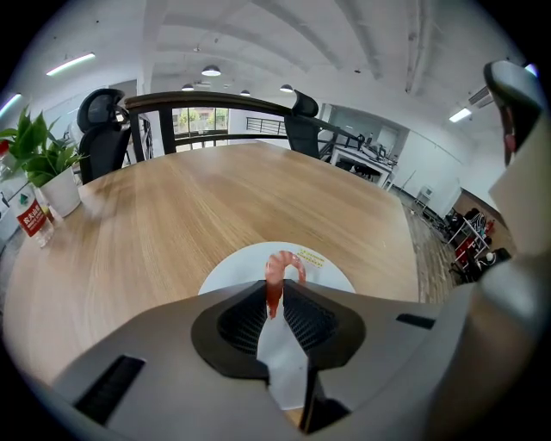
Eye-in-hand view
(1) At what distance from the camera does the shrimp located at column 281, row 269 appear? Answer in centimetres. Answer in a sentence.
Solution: The depth of the shrimp located at column 281, row 269 is 10.5 centimetres.
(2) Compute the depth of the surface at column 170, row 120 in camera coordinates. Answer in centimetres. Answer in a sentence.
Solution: The z-distance from the camera to the surface at column 170, row 120 is 41.2 centimetres.
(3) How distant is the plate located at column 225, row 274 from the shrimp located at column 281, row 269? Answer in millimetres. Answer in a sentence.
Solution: A straight line from the shrimp located at column 281, row 269 to the plate located at column 225, row 274 would be 63 millimetres long.
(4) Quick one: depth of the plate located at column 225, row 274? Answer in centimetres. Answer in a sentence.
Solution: From the lens, the plate located at column 225, row 274 is about 12.6 centimetres away.
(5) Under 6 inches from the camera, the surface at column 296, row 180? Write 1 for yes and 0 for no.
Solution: 0
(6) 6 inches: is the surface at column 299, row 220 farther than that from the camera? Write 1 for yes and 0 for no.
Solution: 1
